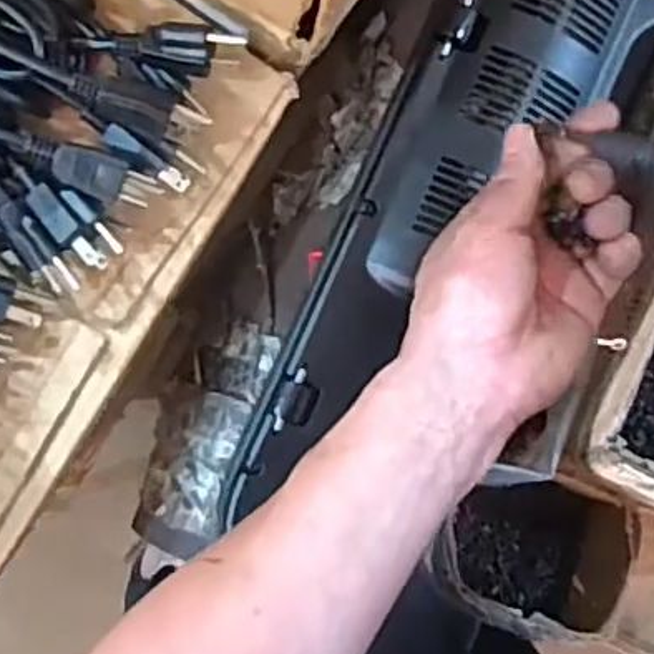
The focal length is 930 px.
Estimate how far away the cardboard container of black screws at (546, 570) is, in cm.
77.5
